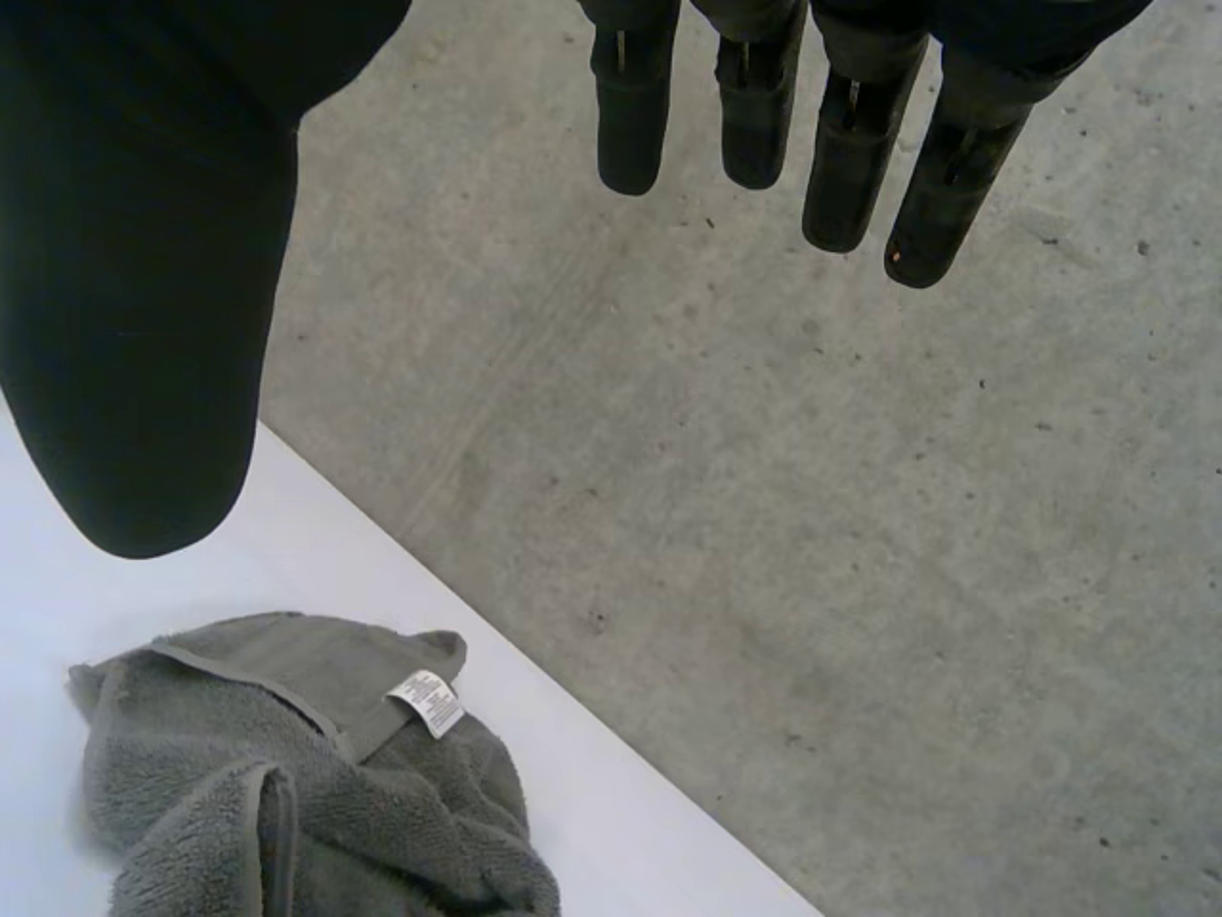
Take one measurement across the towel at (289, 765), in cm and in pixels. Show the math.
Actual span ≈ 22.3 cm
Endpoints: (84, 765), (512, 765)
Span in pixels = 512 − 84 = 428 px
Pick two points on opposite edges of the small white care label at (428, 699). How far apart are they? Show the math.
Actual span ≈ 3.9 cm
Endpoints: (406, 680), (455, 723)
Span in pixels = √((455 − 406)² + (723 − 680)²) = 65 px
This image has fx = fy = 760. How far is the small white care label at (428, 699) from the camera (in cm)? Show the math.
Depth = focal length × actual span / span in pixels = 760 × 3.9 / 65 = 45.6 cm
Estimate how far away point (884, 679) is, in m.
0.644
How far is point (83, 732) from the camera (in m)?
0.407
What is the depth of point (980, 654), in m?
0.622
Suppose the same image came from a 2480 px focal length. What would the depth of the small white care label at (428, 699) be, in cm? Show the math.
Depth = focal length × actual span / span in pixels = 2480 × 3.9 / 65 = 148.8 cm
